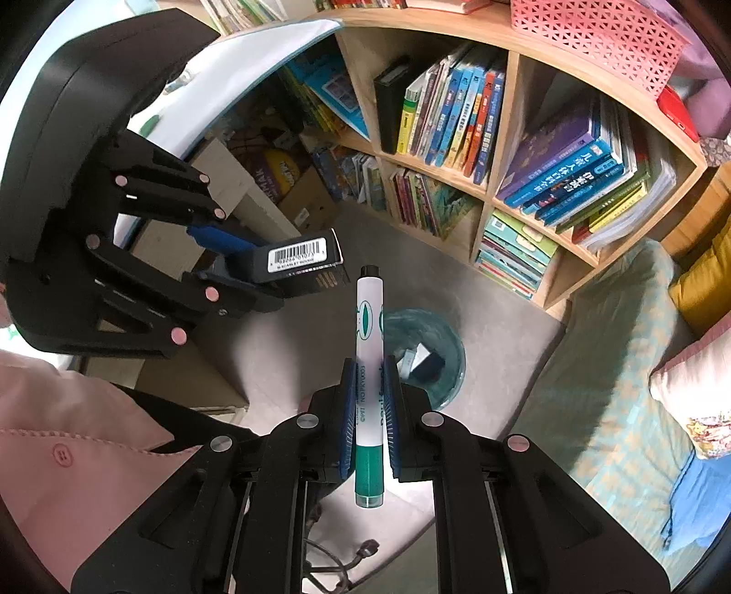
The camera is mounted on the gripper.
1. Identify whichever of the green marker and the spot at (289, 254) lies farther from the camera. Reply in plain English. If something is missing from the image, reply N/A.
Looking at the green marker and the spot at (289, 254), the one further back is the spot at (289, 254).
2. what's the real distance the teal bin at (430, 361) to the spot at (298, 281)
Reply in plain English. If something is missing from the image, reply N/A.
The real-world distance between the teal bin at (430, 361) and the spot at (298, 281) is approximately 26.3 inches.
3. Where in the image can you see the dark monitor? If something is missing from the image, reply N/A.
N/A
